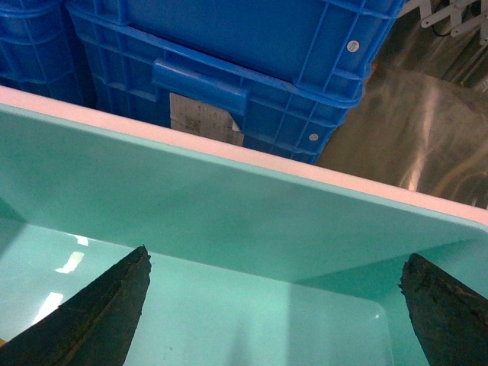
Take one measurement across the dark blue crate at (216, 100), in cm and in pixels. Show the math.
True size ≈ 28.5 cm
Edges: (89, 57), (327, 139)
Size in the image = sqrt((327 - 89)^2 + (139 - 57)^2) = 252 px
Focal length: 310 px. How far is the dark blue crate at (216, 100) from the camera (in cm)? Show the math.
Depth = focal length * true size / size in the image = 310 * 28.5 / 252 = 35.1 cm
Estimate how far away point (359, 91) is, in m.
0.311
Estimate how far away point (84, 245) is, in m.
0.208
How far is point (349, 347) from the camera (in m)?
0.199
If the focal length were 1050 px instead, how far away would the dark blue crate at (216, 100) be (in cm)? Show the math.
Depth = focal length * true size / size in the image = 1050 * 28.5 / 252 = 118.8 cm
